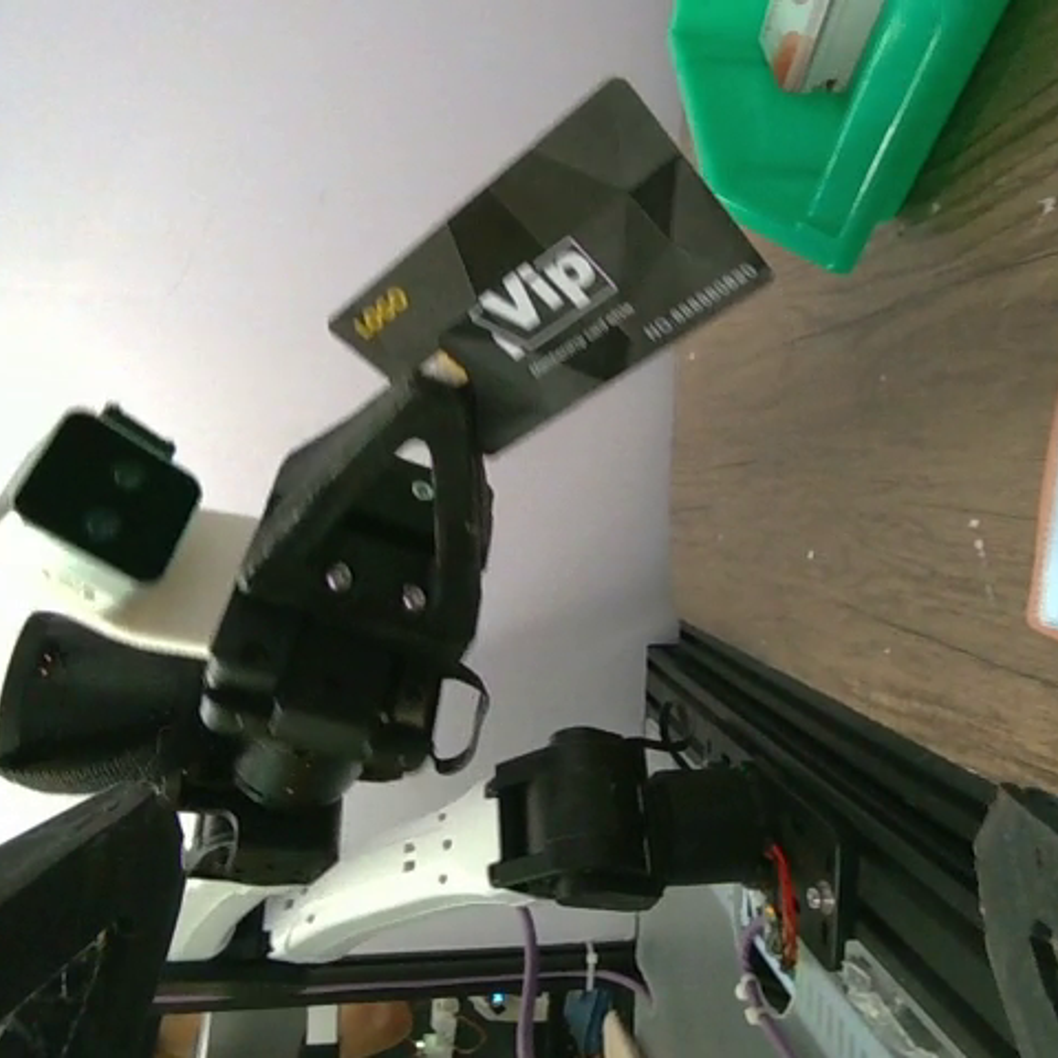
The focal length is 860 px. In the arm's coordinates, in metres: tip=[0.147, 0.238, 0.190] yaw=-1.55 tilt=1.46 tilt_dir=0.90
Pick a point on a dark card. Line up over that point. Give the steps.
Dark card: at (560, 296)
Spot straight below the gripper: right of the picture
Gap right in the picture ~ -0.064 m
Gap up in the picture ~ 0.103 m
Picture right, in the arm's axes = (cos(yaw), sin(yaw)) = (cos(-1.55), sin(-1.55)) = (0.021, -1.000)
Picture up, in the arm's axes = (-sin(yaw), cos(yaw)) = (1.000, 0.021)
Move = gap right * picture right + gap up * picture up = -0.064 * (0.021, -1.000) + 0.103 * (1.000, 0.021) = (0.102, 0.066) m
Target = tip + move = (0.147, 0.238) + (0.102, 0.066) = (0.249, 0.304) m
Distance to move = sqrt(0.102**2 + 0.066**2) = 0.121 m
Lined up already (within 0.02 m)? 0.121 >= 0.02, so no
